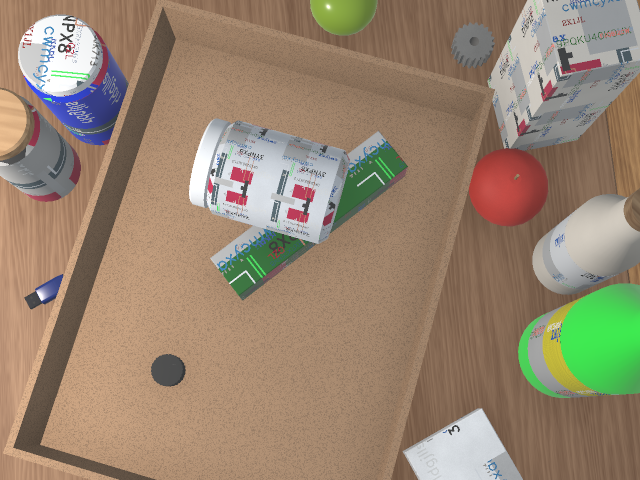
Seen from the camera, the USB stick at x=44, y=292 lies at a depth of 832 millimeters.
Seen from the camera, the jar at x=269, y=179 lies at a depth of 737 millimeters.
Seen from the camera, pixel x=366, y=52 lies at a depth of 882 millimeters.
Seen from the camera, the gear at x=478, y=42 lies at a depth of 866 millimeters.
